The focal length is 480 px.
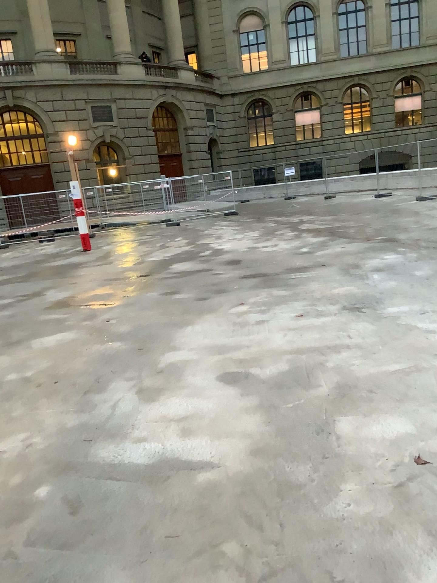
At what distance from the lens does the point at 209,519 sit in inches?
86.1

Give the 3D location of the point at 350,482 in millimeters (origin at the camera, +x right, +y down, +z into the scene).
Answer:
(631, 938, 2291)

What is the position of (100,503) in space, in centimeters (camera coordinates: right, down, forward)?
(-58, 108, 239)

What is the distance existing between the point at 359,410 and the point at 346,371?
0.56 metres

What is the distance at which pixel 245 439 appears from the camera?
2.76 metres

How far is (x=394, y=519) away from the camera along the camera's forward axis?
2.04 m

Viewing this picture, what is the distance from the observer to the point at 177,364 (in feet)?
13.0

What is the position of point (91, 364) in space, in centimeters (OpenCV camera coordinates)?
(-109, 69, 418)

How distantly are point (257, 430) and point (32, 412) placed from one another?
1.67 meters

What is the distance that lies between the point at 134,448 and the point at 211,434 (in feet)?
1.50

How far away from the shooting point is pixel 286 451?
2.60 metres

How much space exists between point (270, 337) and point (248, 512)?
7.34 ft

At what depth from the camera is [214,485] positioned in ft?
7.93

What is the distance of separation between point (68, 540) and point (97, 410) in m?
1.22

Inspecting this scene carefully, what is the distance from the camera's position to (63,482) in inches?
102

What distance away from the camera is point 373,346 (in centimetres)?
382

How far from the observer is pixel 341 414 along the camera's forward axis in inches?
113
